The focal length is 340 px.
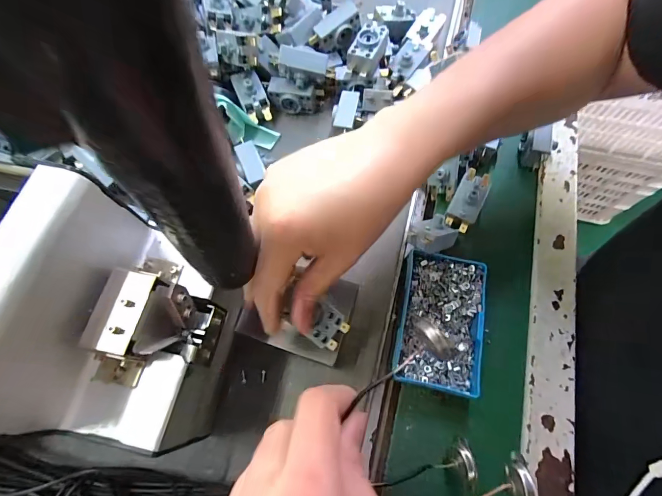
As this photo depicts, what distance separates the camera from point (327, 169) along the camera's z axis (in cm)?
18.6

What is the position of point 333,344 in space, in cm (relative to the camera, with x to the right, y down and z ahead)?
(0.2, 7.1, 24.6)

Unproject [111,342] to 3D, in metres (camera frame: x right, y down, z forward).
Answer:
(-0.116, 0.050, 0.177)

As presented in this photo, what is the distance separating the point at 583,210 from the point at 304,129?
1.075m

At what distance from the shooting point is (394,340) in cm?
29.2

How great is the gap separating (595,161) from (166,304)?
1.069m

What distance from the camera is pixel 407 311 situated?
300 millimetres

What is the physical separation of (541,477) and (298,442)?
0.240 meters

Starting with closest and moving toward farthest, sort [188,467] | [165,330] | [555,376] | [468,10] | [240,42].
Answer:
[165,330], [188,467], [555,376], [240,42], [468,10]

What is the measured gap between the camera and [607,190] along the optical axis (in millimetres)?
957

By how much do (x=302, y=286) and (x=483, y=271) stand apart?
0.180m

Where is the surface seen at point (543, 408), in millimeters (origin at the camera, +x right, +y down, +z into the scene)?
(174, 131, 275)

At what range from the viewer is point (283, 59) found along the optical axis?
322mm

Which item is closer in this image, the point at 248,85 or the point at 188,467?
the point at 188,467

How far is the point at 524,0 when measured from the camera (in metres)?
0.580

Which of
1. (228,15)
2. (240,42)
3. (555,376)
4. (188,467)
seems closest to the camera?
(188,467)

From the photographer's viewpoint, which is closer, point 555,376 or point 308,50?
point 555,376

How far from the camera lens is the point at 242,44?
0.321 meters

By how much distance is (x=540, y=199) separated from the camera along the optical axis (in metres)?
0.350

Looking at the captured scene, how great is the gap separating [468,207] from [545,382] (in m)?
0.165

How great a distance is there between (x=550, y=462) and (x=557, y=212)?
226 millimetres

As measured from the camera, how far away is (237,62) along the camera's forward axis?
0.328m

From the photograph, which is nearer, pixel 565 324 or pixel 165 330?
pixel 165 330
